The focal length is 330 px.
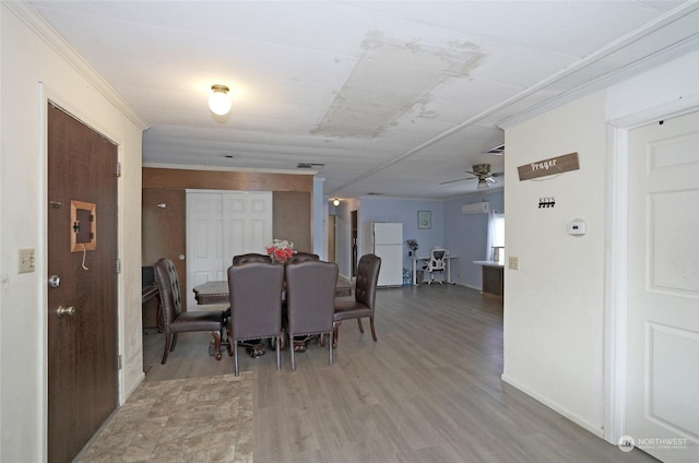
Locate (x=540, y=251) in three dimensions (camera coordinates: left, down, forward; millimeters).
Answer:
(-1484, 157, 2549)

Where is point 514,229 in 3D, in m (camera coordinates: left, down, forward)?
(-1.41, -0.01, 2.79)

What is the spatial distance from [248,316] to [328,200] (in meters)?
6.38

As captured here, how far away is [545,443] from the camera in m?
2.03

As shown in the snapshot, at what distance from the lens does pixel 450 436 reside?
2109mm

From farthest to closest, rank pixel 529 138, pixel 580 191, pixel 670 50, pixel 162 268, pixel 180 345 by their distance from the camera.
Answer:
pixel 180 345 > pixel 162 268 > pixel 529 138 > pixel 580 191 > pixel 670 50

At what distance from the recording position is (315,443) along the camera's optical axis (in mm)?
2043

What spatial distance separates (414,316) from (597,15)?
4.46 metres

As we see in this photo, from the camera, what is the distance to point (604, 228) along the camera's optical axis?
2.08 m

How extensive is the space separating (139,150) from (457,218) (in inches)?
297

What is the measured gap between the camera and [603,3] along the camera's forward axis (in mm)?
1396

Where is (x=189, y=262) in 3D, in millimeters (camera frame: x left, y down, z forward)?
(2438, 474, 4988)

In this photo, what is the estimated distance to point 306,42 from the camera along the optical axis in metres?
1.69

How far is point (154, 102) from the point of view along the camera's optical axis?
246cm

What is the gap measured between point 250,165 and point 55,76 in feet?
10.6

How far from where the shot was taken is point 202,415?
236 cm

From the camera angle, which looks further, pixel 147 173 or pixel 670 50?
pixel 147 173

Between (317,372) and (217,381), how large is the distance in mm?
885

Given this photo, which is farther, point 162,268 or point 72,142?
point 162,268

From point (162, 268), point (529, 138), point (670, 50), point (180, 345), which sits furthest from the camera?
point (180, 345)

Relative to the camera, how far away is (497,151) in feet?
12.6

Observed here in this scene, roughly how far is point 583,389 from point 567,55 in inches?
83.1

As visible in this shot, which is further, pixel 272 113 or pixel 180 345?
pixel 180 345
